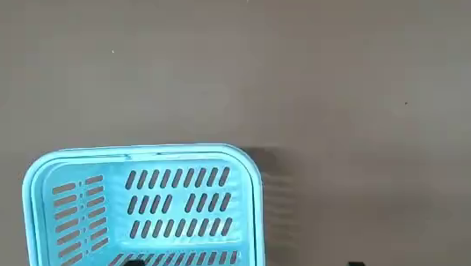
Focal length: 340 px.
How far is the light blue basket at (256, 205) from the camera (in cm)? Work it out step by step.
True span ≈ 32.3 cm
Opposite edges: (26, 235), (263, 228)
Span in pixels = √((263 - 26)² + (235 - 228)²) = 237 px
Distance from the camera = focal length · true span / span in pixels = 340 · 32.3 / 237 = 46.3 cm
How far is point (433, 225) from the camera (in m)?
0.631
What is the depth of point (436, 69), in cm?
60.4
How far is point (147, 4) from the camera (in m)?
0.604
